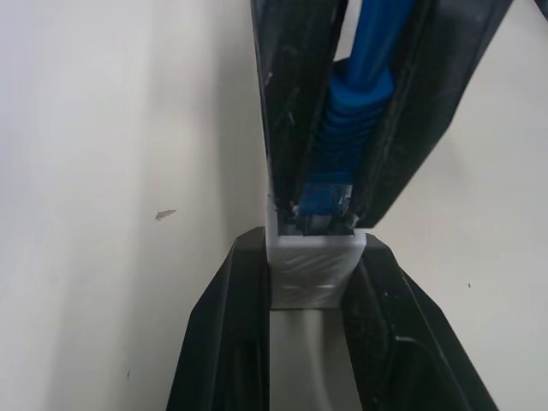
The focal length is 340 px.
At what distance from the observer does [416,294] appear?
65mm

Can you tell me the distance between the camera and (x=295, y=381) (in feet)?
0.274

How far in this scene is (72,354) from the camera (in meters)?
0.088

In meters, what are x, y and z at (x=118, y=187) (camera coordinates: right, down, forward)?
(-0.052, -0.006, 0.113)

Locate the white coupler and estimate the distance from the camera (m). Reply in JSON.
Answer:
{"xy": [312, 271], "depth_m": 0.076}

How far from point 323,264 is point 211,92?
3.61 inches

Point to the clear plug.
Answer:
(323,210)

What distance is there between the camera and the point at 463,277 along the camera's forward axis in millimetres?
99

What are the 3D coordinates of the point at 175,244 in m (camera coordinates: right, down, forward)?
(-0.030, 0.011, 0.103)

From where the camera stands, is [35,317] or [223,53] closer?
[35,317]

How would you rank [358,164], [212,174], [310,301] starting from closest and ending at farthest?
1. [358,164]
2. [310,301]
3. [212,174]

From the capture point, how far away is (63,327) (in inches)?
3.61

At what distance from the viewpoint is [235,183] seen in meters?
0.114

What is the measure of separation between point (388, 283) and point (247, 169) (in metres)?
0.066

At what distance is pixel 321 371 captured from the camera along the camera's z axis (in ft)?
0.278

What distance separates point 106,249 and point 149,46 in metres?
0.096

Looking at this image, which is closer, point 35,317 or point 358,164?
point 358,164

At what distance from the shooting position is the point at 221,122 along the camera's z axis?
12.7 centimetres

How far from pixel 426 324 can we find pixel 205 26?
15.2cm
